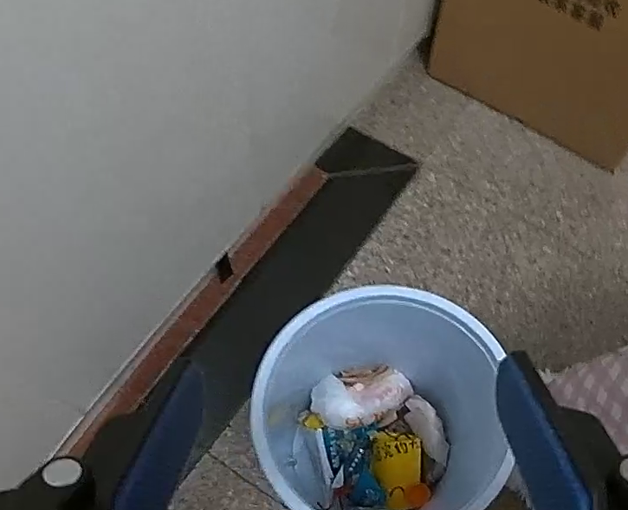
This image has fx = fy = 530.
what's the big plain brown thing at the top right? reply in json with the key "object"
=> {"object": "cardboard box"}
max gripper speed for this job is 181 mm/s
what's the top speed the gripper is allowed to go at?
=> 181 mm/s
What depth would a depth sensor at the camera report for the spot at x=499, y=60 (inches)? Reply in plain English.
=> Looks like 35.0 inches.
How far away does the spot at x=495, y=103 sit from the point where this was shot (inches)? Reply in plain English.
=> Roughly 38.3 inches.
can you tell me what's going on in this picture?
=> a gripper's two dark fingers are positioned around a pale blue bin with some trash in it, on a speckled floor beside a white wall, with a box in the corner.
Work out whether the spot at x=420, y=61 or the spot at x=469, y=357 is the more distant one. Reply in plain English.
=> Probably the spot at x=420, y=61.
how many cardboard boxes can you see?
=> just one
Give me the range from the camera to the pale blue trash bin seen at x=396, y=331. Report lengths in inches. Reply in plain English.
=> 22.4 inches.
